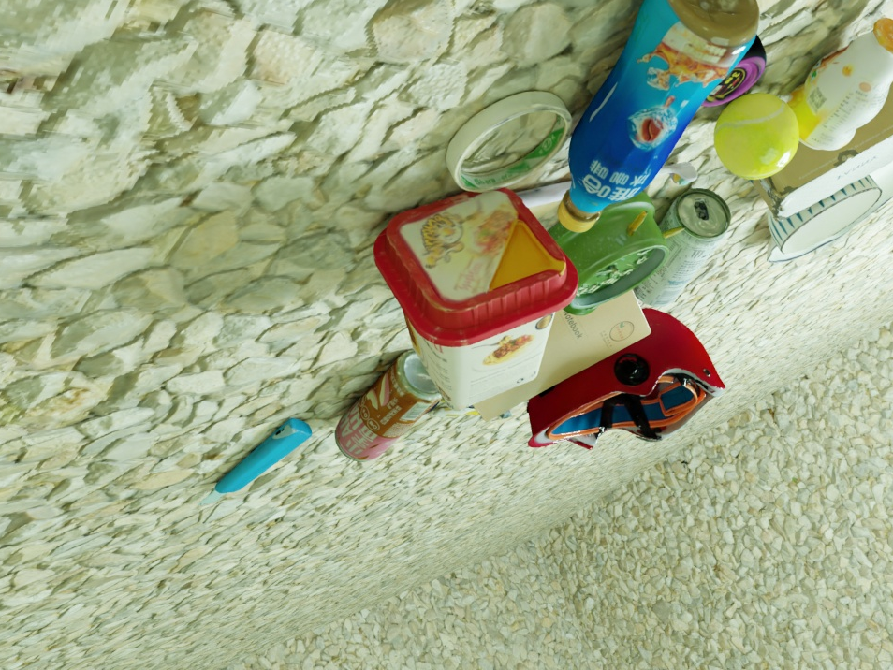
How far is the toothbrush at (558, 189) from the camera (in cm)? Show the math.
Opposite edges: (521, 199), (697, 171)
Actual size across the line of sight: about 14.0 cm
Size in the image = sqrt((697 - 521)^2 + (199 - 171)^2) = 178 px
Focal length: about 860 px
Depth = focal length * actual size / size in the image = 860 * 14.0 / 178 = 67.6 cm
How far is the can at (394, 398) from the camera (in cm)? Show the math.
Opposite edges: (340, 450), (426, 370)
Actual size across the line of sight: about 11.8 cm
Size in the image = sqrt((426 - 340)^2 + (450 - 370)^2) = 117 px
Depth = focal length * actual size / size in the image = 860 * 11.8 / 117 = 86.7 cm
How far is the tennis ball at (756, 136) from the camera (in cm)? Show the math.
Opposite edges: (756, 92), (756, 179)
Actual size across the line of sight: about 6.8 cm
Size in the image = 179 - 92 = 87 px
Depth = focal length * actual size / size in the image = 860 * 6.8 / 87 = 67.2 cm
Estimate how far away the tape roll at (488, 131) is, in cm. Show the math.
Opposite edges: (450, 175), (566, 106)
Actual size across the line of sight: about 8.7 cm
Size in the image = sqrt((566 - 450)^2 + (175 - 106)^2) = 135 px
Depth = focal length * actual size / size in the image = 860 * 8.7 / 135 = 55.4 cm
